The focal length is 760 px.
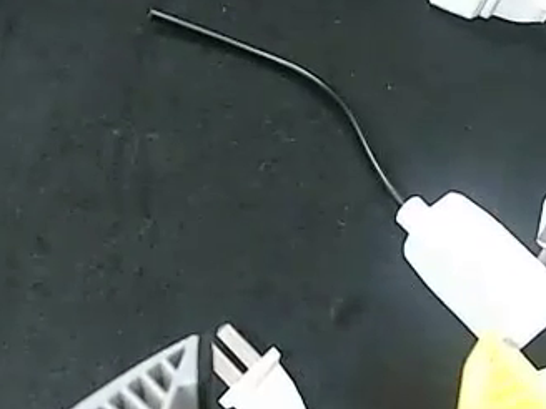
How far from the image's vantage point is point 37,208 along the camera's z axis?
25.7 centimetres

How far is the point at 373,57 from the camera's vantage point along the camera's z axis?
0.292 m

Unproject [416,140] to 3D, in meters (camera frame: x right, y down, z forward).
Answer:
(0.052, -0.023, 0.278)

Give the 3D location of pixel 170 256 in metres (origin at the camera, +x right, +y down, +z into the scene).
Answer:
(-0.034, 0.018, 0.253)

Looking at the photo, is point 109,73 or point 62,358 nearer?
point 62,358

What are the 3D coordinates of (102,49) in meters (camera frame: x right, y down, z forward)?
(-0.064, -0.059, 0.286)

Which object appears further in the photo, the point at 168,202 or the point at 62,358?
the point at 168,202

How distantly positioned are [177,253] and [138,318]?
0.084 feet

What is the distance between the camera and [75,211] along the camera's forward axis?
25.7 cm

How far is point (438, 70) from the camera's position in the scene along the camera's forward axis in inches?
11.49

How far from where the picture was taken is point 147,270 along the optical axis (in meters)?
0.250

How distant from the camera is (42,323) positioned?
24.0 centimetres

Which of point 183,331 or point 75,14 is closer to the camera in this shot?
point 183,331

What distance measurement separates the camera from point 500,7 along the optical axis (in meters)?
0.295

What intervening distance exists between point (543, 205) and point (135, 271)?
0.471 feet

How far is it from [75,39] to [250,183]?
0.293 feet

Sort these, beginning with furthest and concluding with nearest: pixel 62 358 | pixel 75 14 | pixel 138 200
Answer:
pixel 75 14, pixel 138 200, pixel 62 358

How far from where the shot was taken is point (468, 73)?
0.292m

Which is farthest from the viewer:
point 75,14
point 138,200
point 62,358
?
point 75,14

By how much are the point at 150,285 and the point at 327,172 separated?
0.074 meters

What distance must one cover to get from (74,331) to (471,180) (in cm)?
14.7

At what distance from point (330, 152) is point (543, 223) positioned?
7.6cm

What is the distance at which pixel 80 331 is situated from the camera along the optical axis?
0.786ft
